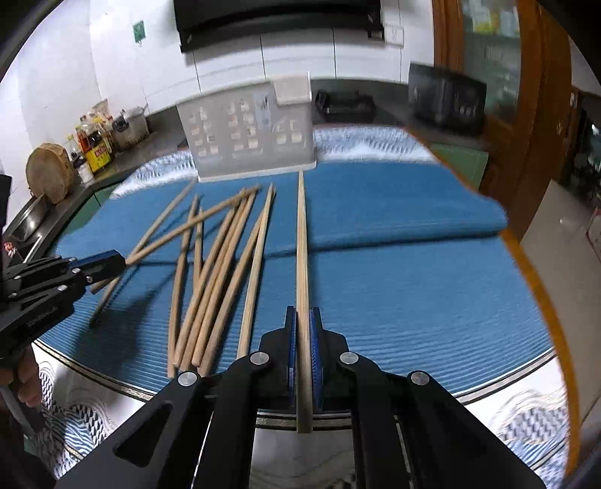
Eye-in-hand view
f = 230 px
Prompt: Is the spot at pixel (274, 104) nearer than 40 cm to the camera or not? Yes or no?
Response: yes

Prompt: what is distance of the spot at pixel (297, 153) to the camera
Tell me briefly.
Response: Close to 30.9 cm.

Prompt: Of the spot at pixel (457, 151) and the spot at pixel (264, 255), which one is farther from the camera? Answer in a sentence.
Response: The spot at pixel (457, 151) is further.

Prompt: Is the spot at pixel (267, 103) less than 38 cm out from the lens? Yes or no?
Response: yes

